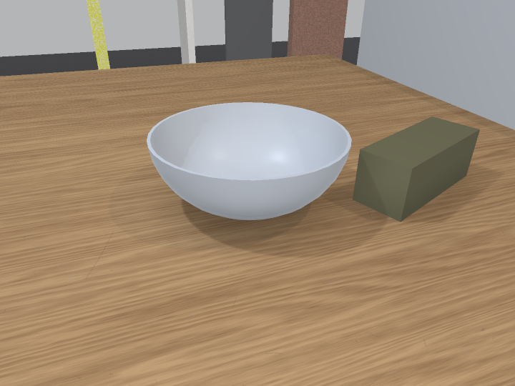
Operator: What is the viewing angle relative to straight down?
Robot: 60 deg.
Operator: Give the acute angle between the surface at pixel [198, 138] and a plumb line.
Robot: 30 deg.
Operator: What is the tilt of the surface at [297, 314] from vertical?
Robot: 90 deg.
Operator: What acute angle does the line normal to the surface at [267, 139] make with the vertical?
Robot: 57 deg.
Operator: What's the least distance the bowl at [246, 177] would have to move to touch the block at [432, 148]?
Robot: 0.012 metres.
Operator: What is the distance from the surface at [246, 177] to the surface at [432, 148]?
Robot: 0.186 metres.
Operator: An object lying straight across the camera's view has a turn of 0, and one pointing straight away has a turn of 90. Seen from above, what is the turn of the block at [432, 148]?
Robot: 43 deg.
